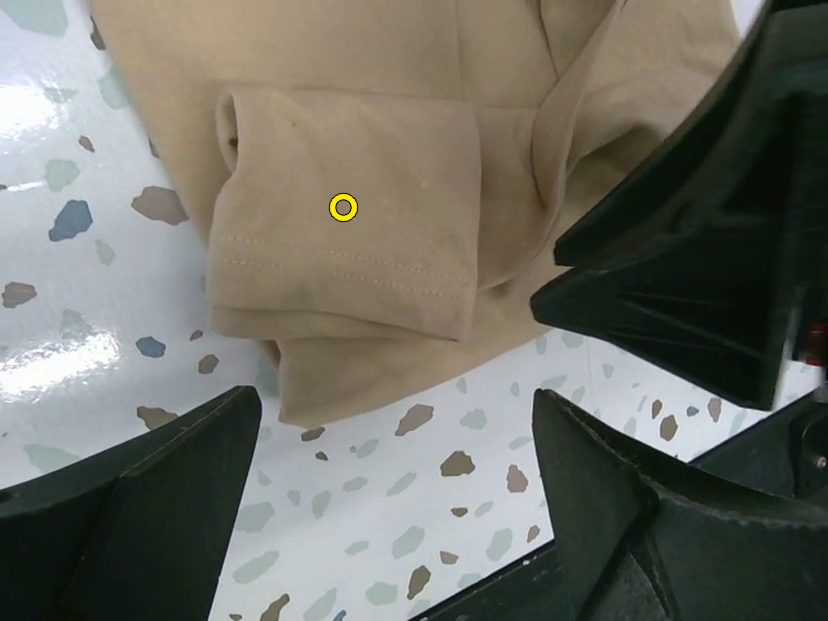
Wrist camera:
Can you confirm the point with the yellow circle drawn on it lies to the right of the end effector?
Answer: No.
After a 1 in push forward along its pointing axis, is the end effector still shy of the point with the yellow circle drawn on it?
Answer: Yes.
